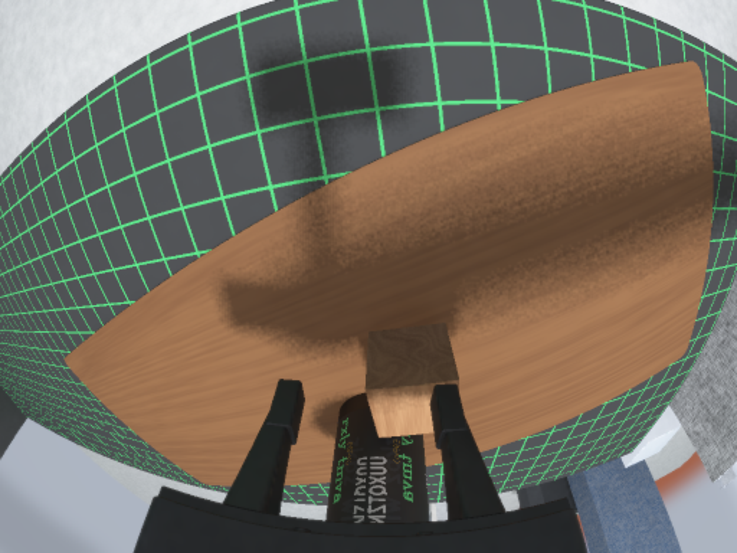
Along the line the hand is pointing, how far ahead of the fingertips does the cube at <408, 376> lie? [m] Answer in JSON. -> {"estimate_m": 0.023}
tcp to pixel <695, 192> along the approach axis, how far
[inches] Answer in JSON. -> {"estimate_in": 2.4}
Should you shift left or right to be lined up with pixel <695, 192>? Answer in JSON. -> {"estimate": "right"}
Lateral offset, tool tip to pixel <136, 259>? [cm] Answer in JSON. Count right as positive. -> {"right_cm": -16.4}
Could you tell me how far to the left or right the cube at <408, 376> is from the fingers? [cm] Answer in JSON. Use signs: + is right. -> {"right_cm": 2.0}
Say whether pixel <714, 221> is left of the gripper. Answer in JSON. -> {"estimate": false}
